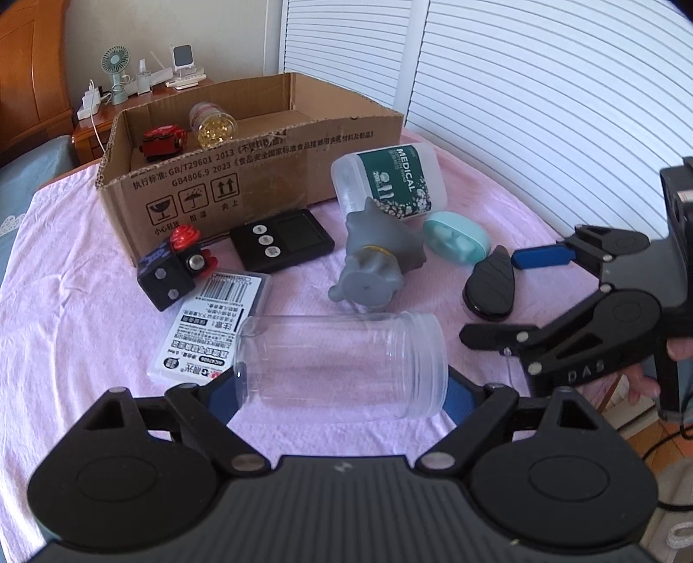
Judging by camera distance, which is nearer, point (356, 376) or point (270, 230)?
point (356, 376)

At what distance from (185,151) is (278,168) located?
6.87 inches

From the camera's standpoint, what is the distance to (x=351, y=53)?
755 mm

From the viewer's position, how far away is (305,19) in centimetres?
84.2

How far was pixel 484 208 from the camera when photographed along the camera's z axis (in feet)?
1.029

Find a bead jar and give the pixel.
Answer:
(214, 123)

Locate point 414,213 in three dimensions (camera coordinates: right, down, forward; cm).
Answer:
(5.8, -6.2, 25.2)

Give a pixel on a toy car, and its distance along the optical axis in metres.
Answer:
(164, 140), 0.289 metres

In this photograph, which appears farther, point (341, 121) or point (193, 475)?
point (341, 121)

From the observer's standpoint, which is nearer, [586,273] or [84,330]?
[84,330]

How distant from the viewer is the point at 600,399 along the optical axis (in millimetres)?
166

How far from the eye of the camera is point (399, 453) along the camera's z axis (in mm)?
150

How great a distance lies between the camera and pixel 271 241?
9.15 inches

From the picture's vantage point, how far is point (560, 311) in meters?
0.227

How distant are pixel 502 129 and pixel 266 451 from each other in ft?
1.988

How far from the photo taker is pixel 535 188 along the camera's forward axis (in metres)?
0.482

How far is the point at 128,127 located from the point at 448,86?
0.577 metres

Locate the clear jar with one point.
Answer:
(341, 364)

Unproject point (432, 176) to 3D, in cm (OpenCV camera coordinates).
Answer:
(7.5, -9.6, 25.3)

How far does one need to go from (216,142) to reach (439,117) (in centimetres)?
48.9

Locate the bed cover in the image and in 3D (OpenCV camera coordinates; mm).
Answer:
(64,303), at (-218, 10, 184)
